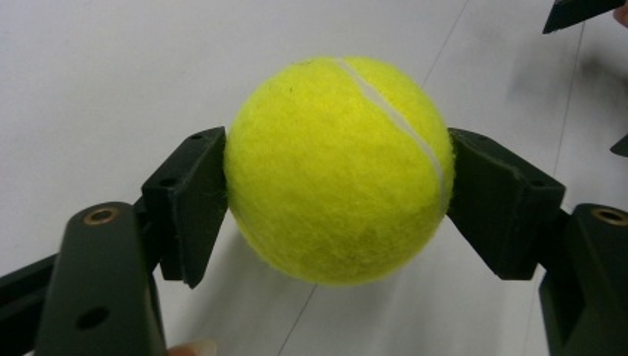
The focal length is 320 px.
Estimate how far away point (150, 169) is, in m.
0.136
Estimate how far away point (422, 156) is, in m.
0.066
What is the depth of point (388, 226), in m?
0.065
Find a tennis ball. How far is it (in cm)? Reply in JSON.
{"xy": [338, 156], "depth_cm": 6.1}
